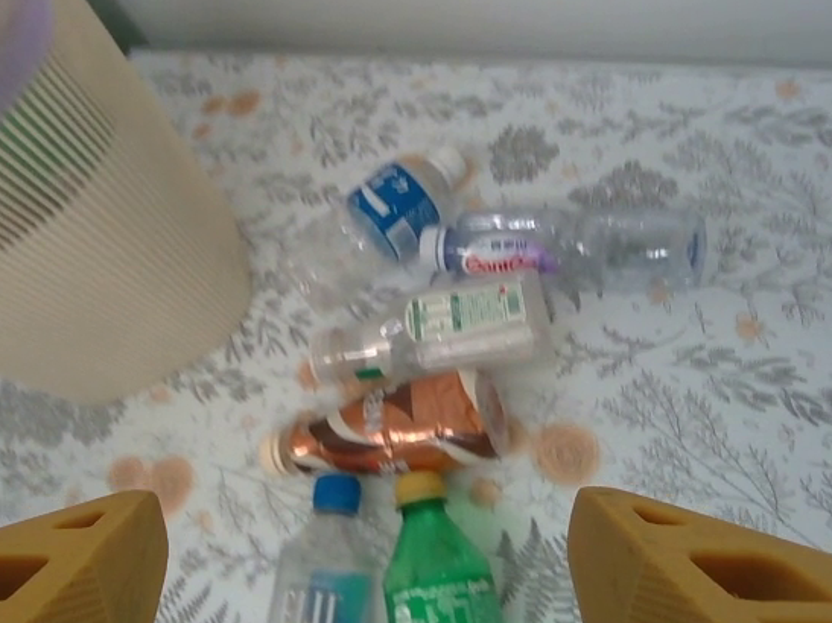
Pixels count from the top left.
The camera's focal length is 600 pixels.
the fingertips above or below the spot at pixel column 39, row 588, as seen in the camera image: Above.
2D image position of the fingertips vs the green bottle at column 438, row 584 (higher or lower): Higher.
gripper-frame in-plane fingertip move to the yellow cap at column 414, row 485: 2.9 cm right; 18.2 cm down.
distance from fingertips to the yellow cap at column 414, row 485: 27.1 cm.
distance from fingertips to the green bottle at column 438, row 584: 24.7 cm.
